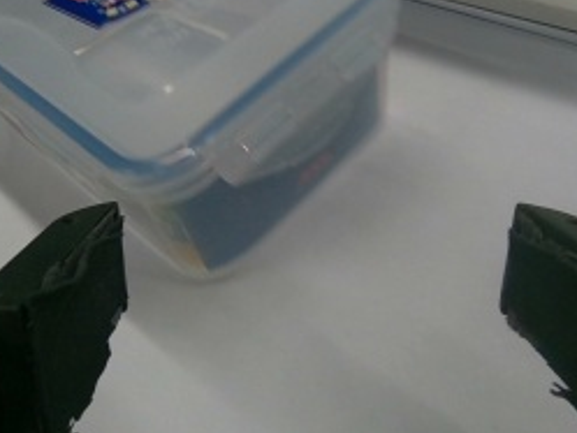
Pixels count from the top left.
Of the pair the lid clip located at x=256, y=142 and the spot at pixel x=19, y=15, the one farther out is the spot at pixel x=19, y=15.
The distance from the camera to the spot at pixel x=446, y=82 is 233 millimetres.
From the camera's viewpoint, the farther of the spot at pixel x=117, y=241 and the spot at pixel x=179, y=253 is the spot at pixel x=179, y=253.
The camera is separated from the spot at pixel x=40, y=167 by 242 millimetres.
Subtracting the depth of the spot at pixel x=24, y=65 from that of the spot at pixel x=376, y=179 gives 34 millimetres.
